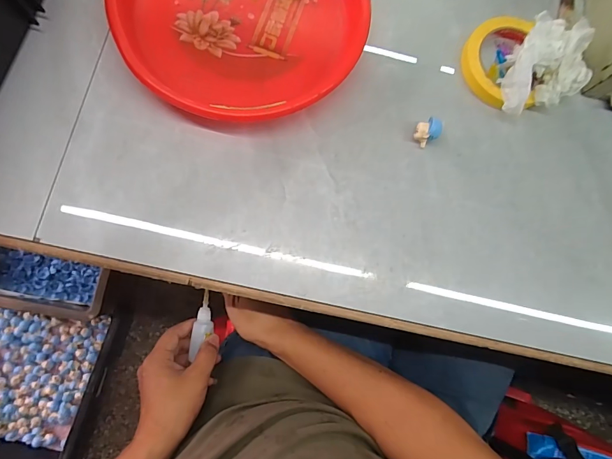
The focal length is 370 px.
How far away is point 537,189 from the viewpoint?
0.398 m

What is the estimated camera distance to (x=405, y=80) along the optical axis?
406 mm

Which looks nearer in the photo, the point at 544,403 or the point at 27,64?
the point at 27,64

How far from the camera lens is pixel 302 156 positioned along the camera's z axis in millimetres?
380

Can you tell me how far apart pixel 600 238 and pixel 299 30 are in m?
0.392

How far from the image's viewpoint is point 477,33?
1.342 ft

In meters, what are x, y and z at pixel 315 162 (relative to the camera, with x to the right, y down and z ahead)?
(0.009, -0.068, 0.381)

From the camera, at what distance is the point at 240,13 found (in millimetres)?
395

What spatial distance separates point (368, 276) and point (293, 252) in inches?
3.06

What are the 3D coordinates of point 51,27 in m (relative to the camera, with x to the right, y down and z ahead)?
(-0.253, -0.201, 0.369)

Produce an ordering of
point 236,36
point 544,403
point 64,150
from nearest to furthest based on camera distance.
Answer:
point 64,150, point 236,36, point 544,403

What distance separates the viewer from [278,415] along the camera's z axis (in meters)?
0.376

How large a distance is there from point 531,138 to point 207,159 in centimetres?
35.6

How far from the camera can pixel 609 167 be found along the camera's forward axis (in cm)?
41.3

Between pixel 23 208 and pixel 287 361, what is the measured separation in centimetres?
31.0

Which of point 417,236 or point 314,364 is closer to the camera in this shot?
point 417,236

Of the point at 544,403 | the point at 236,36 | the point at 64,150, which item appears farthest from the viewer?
the point at 544,403

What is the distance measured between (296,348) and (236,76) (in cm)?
30.8

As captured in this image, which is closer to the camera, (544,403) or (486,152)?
(486,152)

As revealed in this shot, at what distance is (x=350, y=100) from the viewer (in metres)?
0.395

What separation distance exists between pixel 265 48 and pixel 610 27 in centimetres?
37.2

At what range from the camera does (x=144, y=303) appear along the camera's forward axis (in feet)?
3.334

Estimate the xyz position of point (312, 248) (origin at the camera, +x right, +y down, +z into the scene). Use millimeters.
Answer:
(6, 19, 364)
